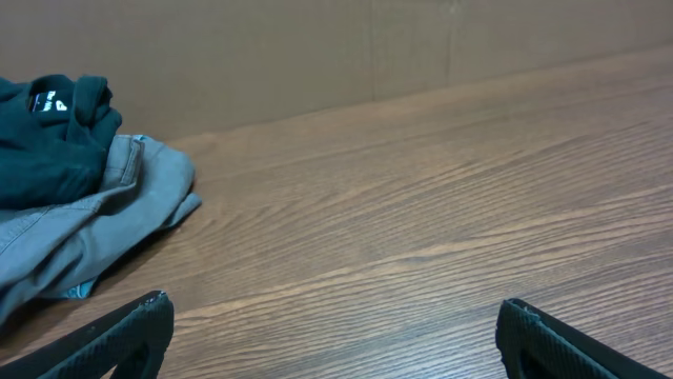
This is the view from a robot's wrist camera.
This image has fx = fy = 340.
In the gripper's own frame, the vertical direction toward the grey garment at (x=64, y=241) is down.
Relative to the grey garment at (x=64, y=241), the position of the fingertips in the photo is lower.
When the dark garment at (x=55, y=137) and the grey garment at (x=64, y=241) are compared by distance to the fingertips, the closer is the grey garment.
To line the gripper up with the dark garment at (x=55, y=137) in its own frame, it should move 25.8 cm to the left and 2.0 cm down.
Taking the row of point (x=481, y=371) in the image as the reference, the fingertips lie above it.
